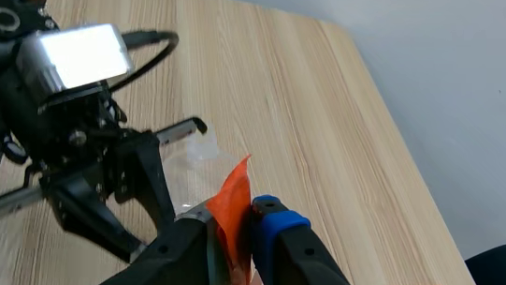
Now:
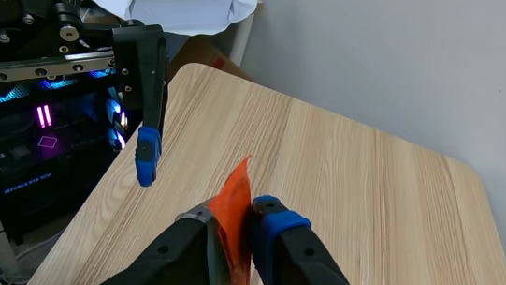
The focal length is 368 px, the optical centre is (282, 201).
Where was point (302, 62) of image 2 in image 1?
out of view
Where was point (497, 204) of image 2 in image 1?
[365, 52]
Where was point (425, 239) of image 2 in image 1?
[313, 80]
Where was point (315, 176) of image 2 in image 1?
[214, 47]
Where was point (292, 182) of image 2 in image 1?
[196, 53]
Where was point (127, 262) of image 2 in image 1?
hidden
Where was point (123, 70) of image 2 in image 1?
moved
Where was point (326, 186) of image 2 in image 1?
[226, 52]
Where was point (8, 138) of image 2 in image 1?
out of view
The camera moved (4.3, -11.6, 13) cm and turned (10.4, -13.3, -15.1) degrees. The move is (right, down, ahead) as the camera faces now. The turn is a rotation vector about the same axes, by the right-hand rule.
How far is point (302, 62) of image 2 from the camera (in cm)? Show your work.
Same point in image 1: out of view, so can't triangulate
Depth by eye ≈ 89.6 cm
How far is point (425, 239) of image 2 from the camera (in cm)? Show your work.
Same point in image 1: (313, 80)
Lens distortion: small
With the camera's turn undone = (313, 80) rotated by (-10.4, 13.3, 15.1) degrees = (421, 169)
Shift in y = 169 - 239 = -70 px
Pixels from centre = 169 - 201 = -32 px
Depth = (focal length · move down - pixels from centre · move ahead) / shift = (368 · (-11.6) - (-32) · 13) / (-70) = (-4268.8 - (-416)) / (-70) = -3852.8 / (-70) = 55.0 cm
